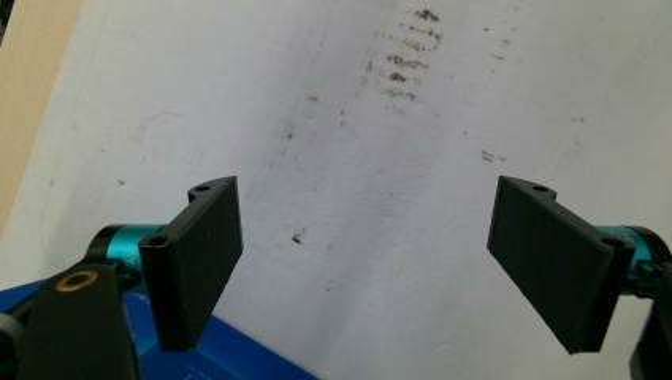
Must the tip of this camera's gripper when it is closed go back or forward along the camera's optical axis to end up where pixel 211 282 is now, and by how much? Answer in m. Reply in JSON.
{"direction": "back", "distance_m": 0.028}

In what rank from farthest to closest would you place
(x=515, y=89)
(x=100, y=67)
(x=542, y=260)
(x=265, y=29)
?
1. (x=100, y=67)
2. (x=265, y=29)
3. (x=515, y=89)
4. (x=542, y=260)

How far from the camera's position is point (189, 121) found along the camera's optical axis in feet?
0.877

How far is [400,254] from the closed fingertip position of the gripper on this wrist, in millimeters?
138

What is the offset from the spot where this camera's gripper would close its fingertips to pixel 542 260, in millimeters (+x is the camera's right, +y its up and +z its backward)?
(41, -10, 30)

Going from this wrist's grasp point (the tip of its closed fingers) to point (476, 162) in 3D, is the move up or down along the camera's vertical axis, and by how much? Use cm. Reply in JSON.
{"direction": "up", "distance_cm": 2.6}

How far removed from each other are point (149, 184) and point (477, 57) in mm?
263

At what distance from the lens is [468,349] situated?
0.236m

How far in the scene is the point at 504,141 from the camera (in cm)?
22.7

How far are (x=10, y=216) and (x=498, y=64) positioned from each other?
418 mm

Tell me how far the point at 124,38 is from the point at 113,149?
90mm

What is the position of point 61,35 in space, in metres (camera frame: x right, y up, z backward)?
(-0.248, 0.139, -0.307)

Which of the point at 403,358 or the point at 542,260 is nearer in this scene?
the point at 542,260

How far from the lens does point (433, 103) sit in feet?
0.767

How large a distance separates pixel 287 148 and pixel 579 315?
210 millimetres

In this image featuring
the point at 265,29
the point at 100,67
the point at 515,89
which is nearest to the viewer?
the point at 515,89

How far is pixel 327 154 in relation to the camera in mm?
248

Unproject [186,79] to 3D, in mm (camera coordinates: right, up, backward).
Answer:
(-117, 86, -266)

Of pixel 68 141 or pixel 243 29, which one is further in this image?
pixel 68 141

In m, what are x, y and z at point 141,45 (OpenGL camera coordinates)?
(-0.155, 0.116, -0.272)

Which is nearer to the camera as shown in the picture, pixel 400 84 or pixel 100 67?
pixel 400 84

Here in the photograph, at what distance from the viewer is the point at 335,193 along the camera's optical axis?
248 millimetres

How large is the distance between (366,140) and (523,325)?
0.164 metres

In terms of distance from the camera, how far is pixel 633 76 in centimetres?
21.2

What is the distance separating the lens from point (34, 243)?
0.983 feet

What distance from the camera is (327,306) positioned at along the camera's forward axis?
25.2 cm

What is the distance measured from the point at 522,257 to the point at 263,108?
0.209 meters
